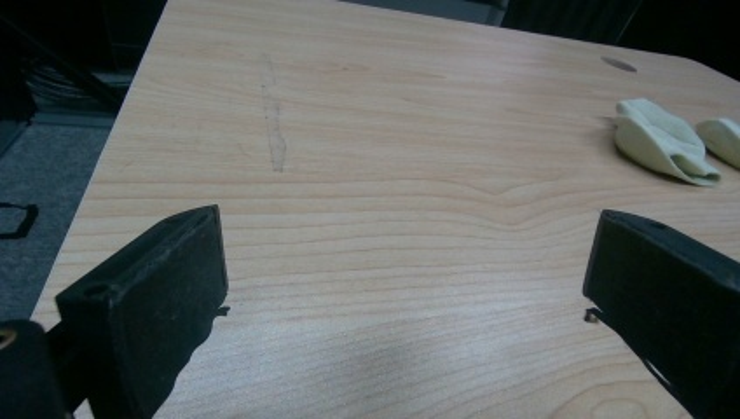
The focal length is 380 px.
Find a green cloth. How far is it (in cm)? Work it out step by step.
Position in the image: (657, 138)
Endpoints: (618, 117), (718, 174)
Apparent size = √((718 − 618)² + (174 − 117)²) = 115 px
Physical size ≈ 8.2 cm
Depth = focal length × physical size ÷ apparent size = 380 × 8.2 ÷ 115 = 27.1 cm
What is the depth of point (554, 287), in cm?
17.4
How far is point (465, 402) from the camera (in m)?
0.125
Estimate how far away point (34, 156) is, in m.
0.953
